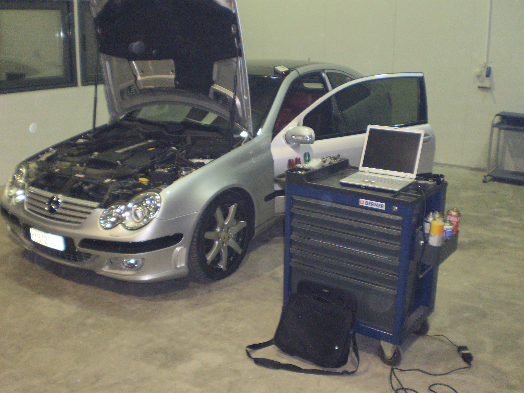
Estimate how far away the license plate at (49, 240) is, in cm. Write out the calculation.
Edge pixels: (30, 234), (65, 244)
Actual size ≈ 23.3 cm
Size in pixels = √((65 - 30)² + (244 - 234)²) = 36 px
Focal length ≈ 540 px
Depth = focal length · actual size / size in pixels = 540 · 23.3 / 36 = 349.5 cm
